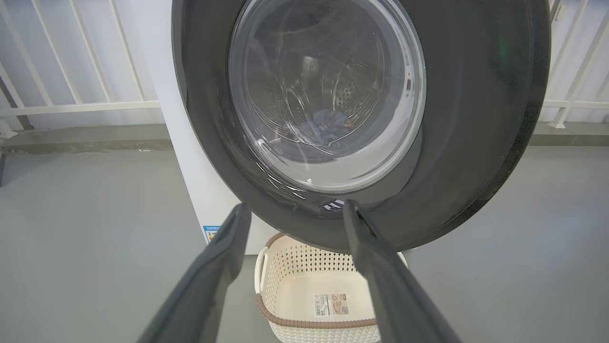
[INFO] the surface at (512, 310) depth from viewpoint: 20 inches
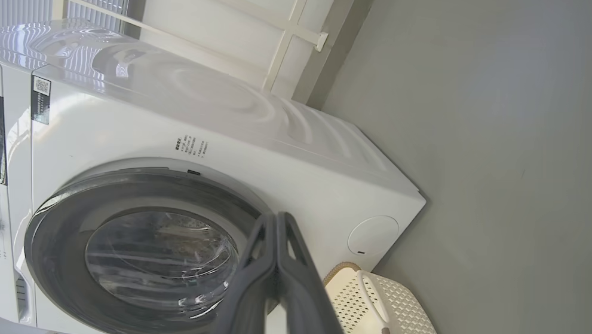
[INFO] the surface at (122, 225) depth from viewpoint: 20 inches
